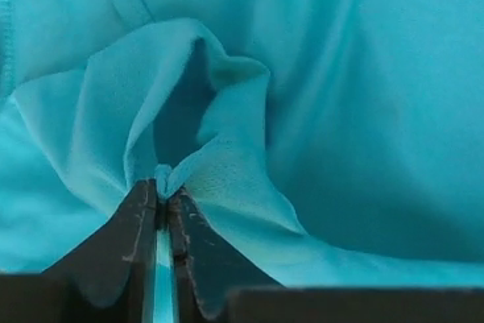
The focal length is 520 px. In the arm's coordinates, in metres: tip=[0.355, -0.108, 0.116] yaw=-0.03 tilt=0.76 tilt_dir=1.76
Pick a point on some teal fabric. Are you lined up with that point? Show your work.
Teal fabric: at (182, 116)
Where the gripper would land if it went straight down: (182, 179)
Gap right in the picture ≈ -0.009 m
Gap up in the picture ≈ 0.017 m
Picture right, in the arm's axes = (cos(yaw), sin(yaw)) = (cos(-0.03), sin(-0.03)) = (1.000, -0.030)
Picture up, in the arm's axes = (-sin(yaw), cos(yaw)) = (0.030, 1.000)
Move = gap right × picture right + gap up × picture up = -0.009 × (1.000, -0.030) + 0.017 × (0.030, 1.000) = (-0.008, 0.017) m
Goal = tip + move = (0.355, -0.108) + (-0.008, 0.017) = (0.347, -0.091) m
Distance to move = √((-0.008)² + 0.017²) = 0.019 m
Lined up (within 0.02 m)? 0.019 < 0.02, so yes
